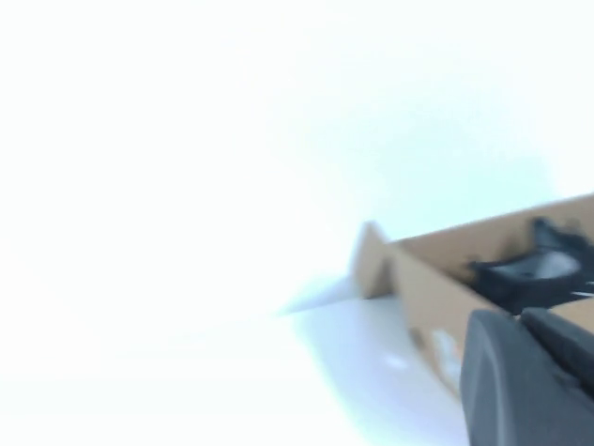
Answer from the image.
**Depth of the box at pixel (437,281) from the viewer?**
48.2 centimetres

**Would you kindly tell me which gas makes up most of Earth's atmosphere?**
Nitrogen

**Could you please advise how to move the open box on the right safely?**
Keep it upright and support it from underneath so that the contents don't spill out.

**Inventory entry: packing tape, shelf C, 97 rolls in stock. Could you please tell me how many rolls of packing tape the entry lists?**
The entry lists 97 rolls of packing tape.

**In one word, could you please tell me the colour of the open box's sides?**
Brown

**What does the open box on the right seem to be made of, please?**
Cardboard

